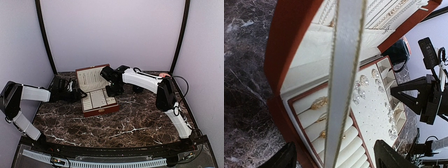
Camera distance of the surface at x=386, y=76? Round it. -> 23 cm
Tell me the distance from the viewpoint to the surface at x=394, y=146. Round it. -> 34 cm
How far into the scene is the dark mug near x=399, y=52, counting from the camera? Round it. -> 35 cm
